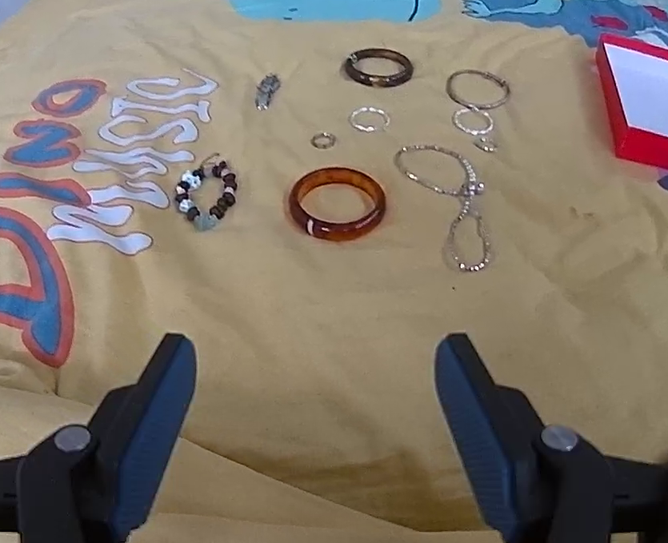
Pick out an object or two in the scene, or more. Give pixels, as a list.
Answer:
- amber bangle (338, 203)
- silver chain necklace (470, 186)
- dark bangle (378, 69)
- beaded bracelet (206, 199)

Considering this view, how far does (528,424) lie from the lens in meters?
0.084

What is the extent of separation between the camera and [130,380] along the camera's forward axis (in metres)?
0.285

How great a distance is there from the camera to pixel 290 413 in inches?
10.73

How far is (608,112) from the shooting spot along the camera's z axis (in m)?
0.444

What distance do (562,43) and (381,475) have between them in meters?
0.563

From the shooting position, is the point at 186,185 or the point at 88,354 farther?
the point at 186,185

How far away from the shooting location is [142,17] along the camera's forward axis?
64.4 centimetres

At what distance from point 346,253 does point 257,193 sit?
0.318 ft

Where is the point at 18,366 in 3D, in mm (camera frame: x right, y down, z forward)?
(-210, 70, 277)

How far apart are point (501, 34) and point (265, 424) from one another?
0.548 metres

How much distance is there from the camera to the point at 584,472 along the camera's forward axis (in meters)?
0.069

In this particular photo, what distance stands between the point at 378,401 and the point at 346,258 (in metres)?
0.110

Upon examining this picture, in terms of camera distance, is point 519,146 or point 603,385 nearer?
point 603,385

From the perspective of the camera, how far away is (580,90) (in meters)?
0.476

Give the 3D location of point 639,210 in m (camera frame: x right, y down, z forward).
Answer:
(0.262, -0.044, 0.360)

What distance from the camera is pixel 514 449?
7.8 centimetres

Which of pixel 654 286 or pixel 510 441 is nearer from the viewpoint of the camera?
pixel 510 441
